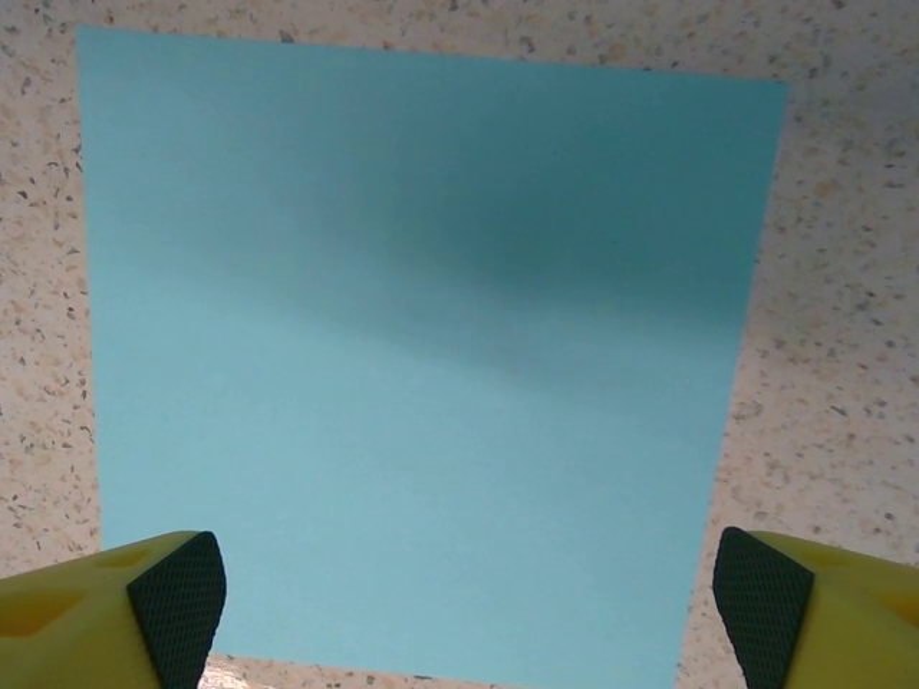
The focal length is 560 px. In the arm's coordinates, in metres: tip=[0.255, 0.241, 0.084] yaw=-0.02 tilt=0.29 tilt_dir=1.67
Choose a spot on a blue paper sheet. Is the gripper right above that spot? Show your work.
Blue paper sheet: pixel (420, 300)
Where the gripper would land: (477, 424)
Offset right in the picture ≈ -0.016 m
Offset up in the picture ≈ 0.037 m
Picture right, in the arm's axes = (cos(yaw), sin(yaw)) = (cos(-0.02), sin(-0.02)) = (1.000, -0.020)
Picture up, in the arm's axes = (-sin(yaw), cos(yaw)) = (0.020, 1.000)
Move = offset right · picture right + offset up · picture up = -0.016 · (1.000, -0.020) + 0.037 · (0.020, 1.000) = (-0.015, 0.037) m
New position = tip + move = (0.255, 0.241) + (-0.015, 0.037) = (0.240, 0.278) m
Distance to move = √((-0.015)² + 0.037²) = 0.040 m
Lined up (within 0.02 m)? 0.040 ≥ 0.02, so no
